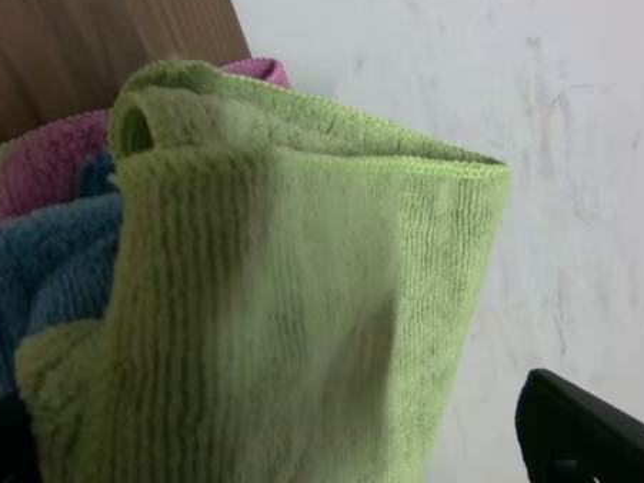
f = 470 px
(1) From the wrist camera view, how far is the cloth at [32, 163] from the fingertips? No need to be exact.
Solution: roughly 10 cm
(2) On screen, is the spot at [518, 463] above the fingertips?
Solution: no
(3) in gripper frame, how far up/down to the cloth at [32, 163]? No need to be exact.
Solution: up by 3 cm
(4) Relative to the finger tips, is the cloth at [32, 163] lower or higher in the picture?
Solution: higher
